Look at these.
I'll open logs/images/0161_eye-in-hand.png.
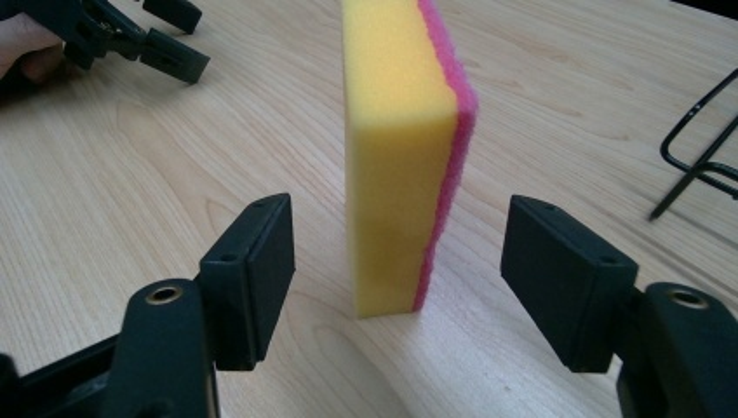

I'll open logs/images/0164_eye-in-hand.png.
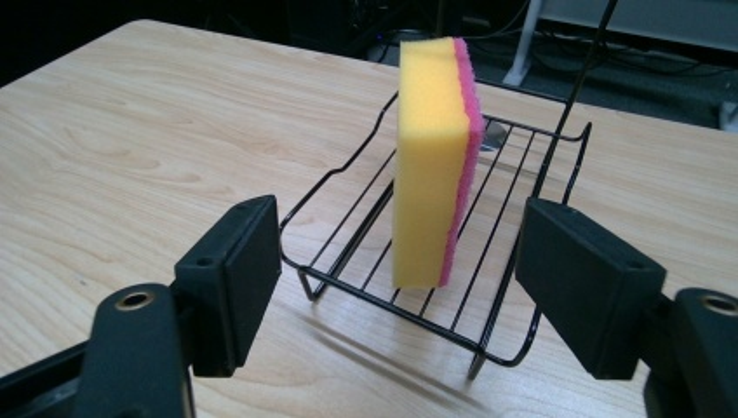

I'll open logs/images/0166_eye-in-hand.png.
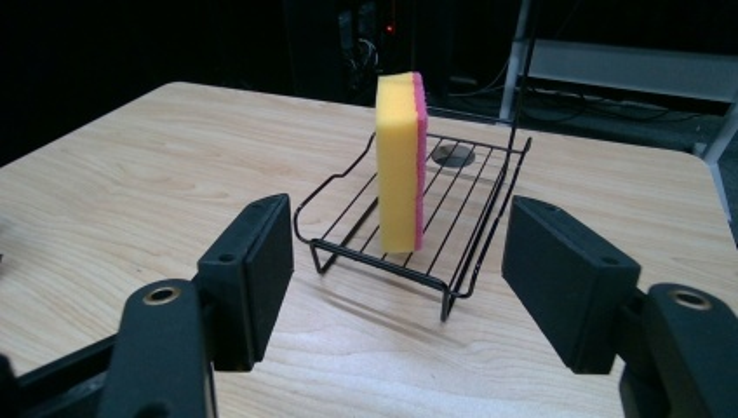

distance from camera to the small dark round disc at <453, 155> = 434 millimetres
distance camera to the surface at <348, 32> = 1748 millimetres
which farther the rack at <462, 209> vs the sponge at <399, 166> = the rack
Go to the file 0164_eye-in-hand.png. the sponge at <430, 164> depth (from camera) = 140 millimetres
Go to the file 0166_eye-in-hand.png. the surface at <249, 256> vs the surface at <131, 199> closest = the surface at <249, 256>
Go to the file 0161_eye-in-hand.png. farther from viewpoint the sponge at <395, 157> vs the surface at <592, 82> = the surface at <592, 82>
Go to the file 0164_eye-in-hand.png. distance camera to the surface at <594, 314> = 74 millimetres
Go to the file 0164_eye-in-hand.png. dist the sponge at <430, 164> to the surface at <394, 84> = 297 millimetres
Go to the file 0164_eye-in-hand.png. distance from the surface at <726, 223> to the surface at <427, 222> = 255 millimetres
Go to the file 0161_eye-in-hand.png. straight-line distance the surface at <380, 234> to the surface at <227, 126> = 177 millimetres
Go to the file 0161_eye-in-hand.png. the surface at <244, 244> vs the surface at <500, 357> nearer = the surface at <244, 244>
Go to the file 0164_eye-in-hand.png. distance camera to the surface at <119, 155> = 359 millimetres
